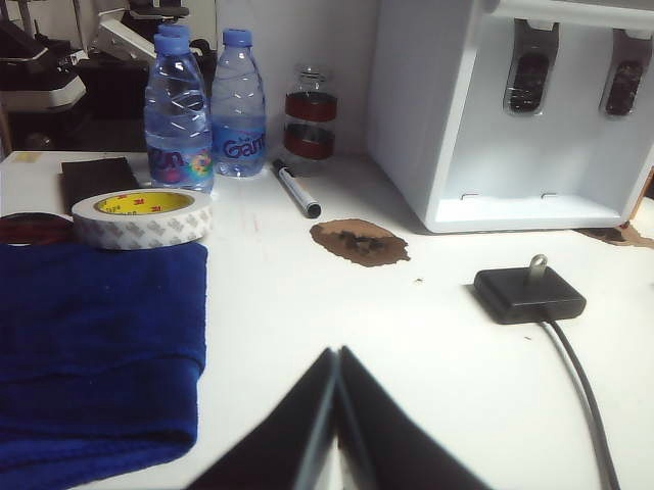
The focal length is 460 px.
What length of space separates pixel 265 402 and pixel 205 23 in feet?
18.118

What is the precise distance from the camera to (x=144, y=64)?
3348 millimetres

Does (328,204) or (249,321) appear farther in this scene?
(328,204)

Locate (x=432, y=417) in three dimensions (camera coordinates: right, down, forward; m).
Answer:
(0.060, 0.106, 0.288)

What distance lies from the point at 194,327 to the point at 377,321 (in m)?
0.134

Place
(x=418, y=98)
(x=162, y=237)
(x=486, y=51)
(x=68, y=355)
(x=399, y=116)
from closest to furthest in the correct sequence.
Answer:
(x=68, y=355) → (x=162, y=237) → (x=486, y=51) → (x=418, y=98) → (x=399, y=116)

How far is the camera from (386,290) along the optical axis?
15.34 inches

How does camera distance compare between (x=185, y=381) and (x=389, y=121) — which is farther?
(x=389, y=121)

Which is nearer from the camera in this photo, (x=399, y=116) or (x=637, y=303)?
(x=637, y=303)

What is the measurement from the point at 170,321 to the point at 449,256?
260mm

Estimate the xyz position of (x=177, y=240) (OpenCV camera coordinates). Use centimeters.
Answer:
(-13.1, -0.5, 38.5)

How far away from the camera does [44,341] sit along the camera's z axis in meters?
0.294

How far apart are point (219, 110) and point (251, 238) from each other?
17.9cm

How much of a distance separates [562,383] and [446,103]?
0.822 feet

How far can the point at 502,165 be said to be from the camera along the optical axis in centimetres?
50.7

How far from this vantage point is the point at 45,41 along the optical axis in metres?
3.350

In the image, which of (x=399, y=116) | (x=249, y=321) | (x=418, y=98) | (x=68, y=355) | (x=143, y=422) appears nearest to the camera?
(x=143, y=422)

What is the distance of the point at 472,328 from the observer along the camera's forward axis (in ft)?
1.173

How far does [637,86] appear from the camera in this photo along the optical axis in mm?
427

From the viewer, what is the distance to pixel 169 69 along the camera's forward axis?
0.435m

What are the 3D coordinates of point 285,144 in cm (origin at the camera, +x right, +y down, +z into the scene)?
(-6.3, -12.9, 58.5)

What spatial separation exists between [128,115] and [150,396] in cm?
346.4

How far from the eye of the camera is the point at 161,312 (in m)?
0.324
